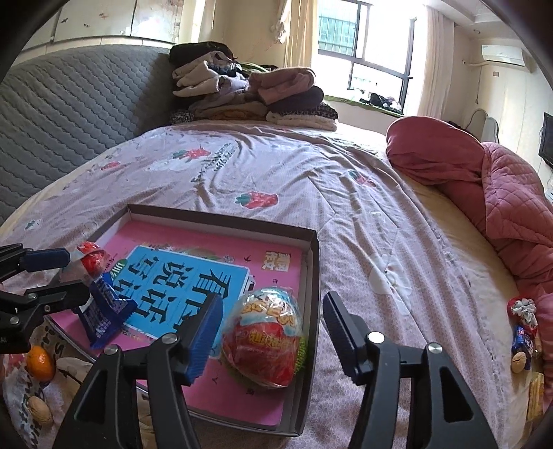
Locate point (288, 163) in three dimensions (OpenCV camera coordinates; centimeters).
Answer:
(3.3, -19.1, 49.4)

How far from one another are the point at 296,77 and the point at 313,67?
1.52m

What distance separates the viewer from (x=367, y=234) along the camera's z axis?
1.006ft

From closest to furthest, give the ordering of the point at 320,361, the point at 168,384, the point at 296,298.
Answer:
the point at 168,384 < the point at 320,361 < the point at 296,298

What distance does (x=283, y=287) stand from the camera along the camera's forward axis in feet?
0.73

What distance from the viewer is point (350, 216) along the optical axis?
0.35 meters

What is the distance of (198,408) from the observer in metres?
0.12

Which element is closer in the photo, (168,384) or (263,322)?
(168,384)

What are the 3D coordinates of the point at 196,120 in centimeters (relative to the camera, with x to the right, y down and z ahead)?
(-46.6, -72.5, 105.6)

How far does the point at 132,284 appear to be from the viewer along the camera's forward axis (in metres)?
0.20

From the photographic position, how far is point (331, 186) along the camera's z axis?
0.42 meters

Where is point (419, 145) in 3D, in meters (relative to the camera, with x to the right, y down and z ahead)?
(0.478, -0.319, 0.528)

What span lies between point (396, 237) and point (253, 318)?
0.949 feet

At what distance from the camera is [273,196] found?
14.90 inches

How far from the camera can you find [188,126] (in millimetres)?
776

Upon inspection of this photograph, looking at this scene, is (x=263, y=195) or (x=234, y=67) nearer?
(x=263, y=195)

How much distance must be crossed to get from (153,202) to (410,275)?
43.5cm

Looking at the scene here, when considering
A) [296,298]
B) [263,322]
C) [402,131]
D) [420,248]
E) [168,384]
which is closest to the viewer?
[168,384]

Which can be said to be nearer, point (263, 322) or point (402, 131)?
point (263, 322)

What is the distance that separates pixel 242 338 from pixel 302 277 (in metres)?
0.13

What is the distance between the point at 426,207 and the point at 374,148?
50.1cm

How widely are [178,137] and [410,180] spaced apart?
79.7cm

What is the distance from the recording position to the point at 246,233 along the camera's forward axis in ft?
0.91
